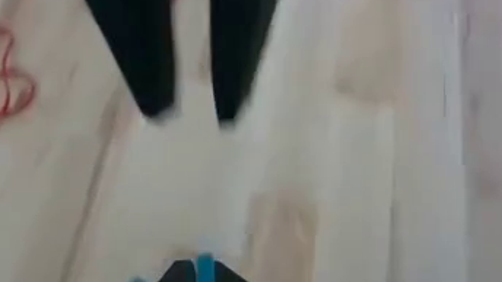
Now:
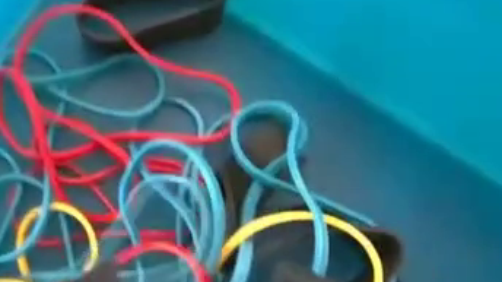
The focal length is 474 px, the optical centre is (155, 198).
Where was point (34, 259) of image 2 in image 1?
out of view
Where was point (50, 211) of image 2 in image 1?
out of view
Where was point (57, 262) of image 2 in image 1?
out of view
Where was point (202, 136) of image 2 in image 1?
out of view
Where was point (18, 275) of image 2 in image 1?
out of view
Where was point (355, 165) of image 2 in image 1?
out of view
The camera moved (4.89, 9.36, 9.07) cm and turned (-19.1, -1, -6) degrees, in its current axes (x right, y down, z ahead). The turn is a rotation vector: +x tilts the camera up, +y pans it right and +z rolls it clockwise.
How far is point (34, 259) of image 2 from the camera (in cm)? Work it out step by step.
In image 1: out of view, so can't triangulate
Depth ≈ 16.5 cm
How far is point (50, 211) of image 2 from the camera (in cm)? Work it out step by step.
In image 1: out of view, so can't triangulate
Depth ≈ 16.2 cm
